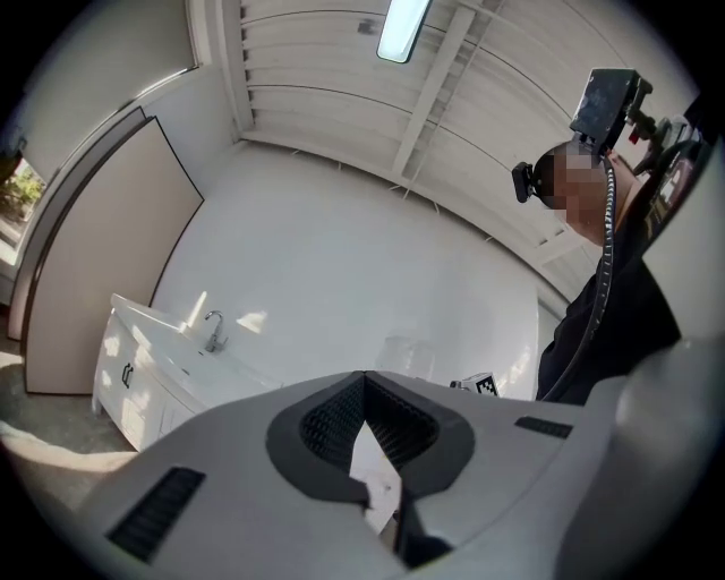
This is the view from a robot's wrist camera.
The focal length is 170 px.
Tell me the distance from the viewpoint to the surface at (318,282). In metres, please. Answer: 1.199 metres
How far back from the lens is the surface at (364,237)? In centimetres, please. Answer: 139.3 centimetres
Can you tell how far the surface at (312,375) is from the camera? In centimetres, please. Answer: 99.2 centimetres
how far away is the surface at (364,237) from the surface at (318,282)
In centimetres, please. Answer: 54.2 centimetres
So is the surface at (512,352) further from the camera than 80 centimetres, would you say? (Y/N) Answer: Y
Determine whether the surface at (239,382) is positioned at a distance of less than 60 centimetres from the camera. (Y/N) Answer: N
